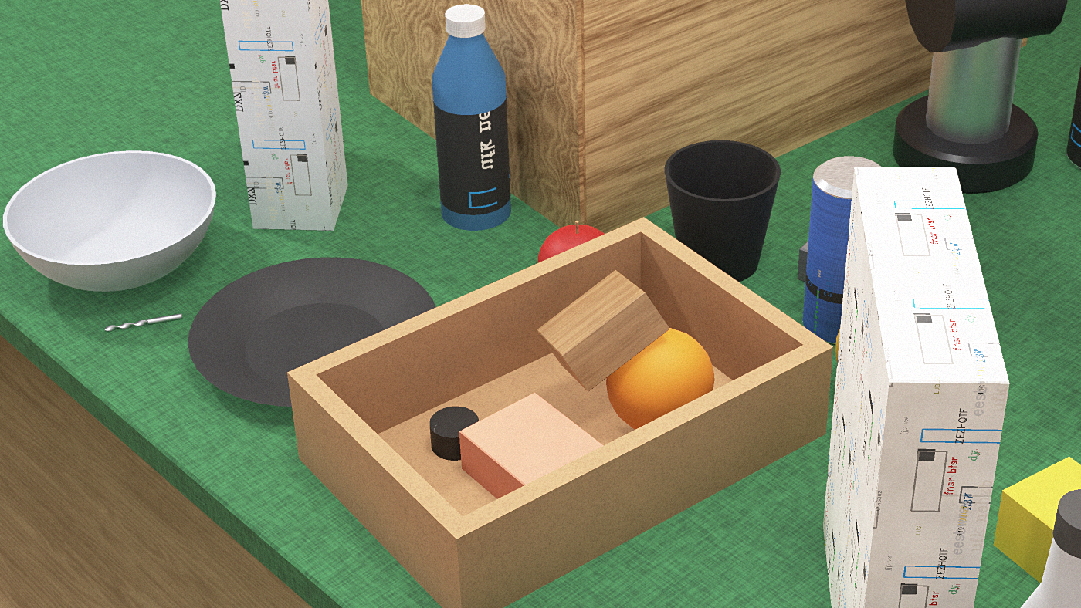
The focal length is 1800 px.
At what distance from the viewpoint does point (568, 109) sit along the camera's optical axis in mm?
1373

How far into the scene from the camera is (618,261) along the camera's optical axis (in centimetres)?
130.9

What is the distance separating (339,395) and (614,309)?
0.632ft

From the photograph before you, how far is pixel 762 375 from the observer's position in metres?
1.169

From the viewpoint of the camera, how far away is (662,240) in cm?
129.8

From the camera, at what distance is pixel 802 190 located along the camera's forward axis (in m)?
1.485

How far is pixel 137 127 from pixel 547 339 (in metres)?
0.565

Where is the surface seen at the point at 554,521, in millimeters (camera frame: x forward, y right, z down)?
(1100, 8, 133)

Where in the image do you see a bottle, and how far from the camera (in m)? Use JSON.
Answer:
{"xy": [471, 126], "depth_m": 1.394}

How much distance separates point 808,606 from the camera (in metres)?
1.104

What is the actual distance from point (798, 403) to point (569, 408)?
0.163 meters

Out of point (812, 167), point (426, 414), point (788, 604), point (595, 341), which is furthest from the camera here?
point (812, 167)

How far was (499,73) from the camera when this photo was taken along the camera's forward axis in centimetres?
139.0

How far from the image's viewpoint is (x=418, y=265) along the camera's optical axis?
1.414 meters

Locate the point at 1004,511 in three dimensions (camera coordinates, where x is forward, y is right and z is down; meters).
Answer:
(1.120, 0.288, 0.129)

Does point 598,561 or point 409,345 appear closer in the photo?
point 598,561

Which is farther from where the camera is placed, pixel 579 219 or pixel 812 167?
pixel 812 167

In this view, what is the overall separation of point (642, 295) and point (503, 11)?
32.5 cm
